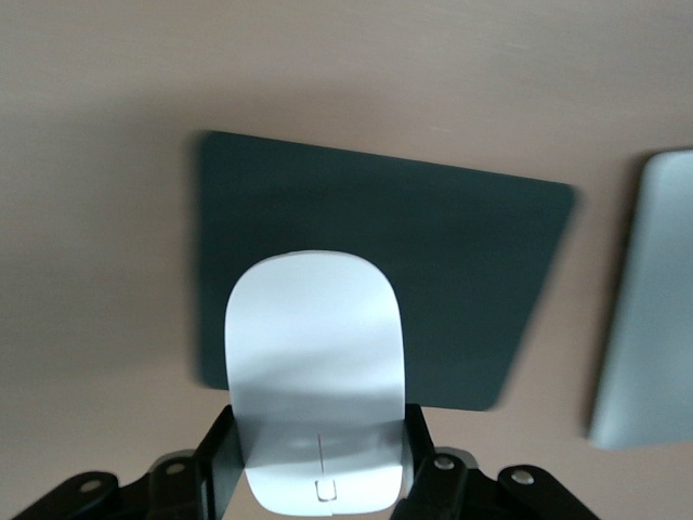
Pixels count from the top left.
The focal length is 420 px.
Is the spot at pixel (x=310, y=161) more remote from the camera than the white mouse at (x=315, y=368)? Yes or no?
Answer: Yes
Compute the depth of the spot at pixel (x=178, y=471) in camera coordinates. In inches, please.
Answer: Approximately 4.4 inches
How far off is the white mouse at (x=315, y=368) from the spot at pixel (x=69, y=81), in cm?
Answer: Approximately 17.7 centimetres
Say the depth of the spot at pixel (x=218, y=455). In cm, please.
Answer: Approximately 12.6 centimetres
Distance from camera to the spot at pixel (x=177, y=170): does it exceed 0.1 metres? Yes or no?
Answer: Yes
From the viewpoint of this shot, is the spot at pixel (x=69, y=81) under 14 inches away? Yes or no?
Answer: Yes
